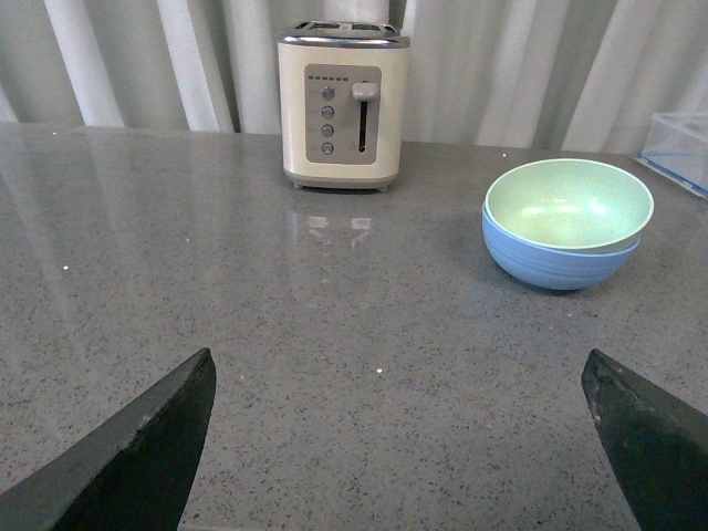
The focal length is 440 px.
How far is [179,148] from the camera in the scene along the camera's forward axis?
71.5 cm

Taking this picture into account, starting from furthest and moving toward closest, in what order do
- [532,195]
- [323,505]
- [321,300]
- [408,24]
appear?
[408,24], [532,195], [321,300], [323,505]

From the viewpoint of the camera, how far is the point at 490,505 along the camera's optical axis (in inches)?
9.05

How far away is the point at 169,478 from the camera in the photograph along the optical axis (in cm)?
8.0

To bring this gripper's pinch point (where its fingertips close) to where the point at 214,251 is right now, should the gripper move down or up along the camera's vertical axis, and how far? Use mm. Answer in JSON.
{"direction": "up", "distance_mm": 42}

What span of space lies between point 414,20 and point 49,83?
0.63 meters

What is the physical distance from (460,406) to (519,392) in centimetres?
4.5

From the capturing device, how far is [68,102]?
780mm

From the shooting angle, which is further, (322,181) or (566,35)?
(566,35)

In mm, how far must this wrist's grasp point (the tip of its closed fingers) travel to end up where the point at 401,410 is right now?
192

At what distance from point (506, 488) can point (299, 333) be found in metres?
0.17

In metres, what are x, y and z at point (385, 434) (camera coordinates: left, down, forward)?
(-0.019, 0.097, 0.265)

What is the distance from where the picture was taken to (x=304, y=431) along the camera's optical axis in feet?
0.87

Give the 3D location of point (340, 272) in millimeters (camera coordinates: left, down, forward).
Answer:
(13, 1, 415)

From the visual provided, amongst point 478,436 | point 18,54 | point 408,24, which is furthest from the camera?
point 18,54

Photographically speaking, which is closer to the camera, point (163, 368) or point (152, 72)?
point (163, 368)

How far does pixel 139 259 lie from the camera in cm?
42.1

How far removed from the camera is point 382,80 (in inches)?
19.30

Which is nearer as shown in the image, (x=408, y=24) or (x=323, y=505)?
(x=323, y=505)

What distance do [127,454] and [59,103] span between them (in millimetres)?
929

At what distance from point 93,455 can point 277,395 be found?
22.8 cm

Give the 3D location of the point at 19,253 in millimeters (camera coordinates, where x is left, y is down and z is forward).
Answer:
(324, -18, 423)

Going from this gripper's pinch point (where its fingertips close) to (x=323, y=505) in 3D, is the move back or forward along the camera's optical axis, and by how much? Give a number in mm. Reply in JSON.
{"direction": "forward", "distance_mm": 125}

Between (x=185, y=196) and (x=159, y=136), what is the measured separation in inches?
11.04

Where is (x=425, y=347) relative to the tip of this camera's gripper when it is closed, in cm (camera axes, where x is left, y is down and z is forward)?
(-4.5, 3.5, 22.9)

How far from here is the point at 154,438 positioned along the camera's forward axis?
0.241 ft

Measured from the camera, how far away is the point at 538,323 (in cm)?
36.0
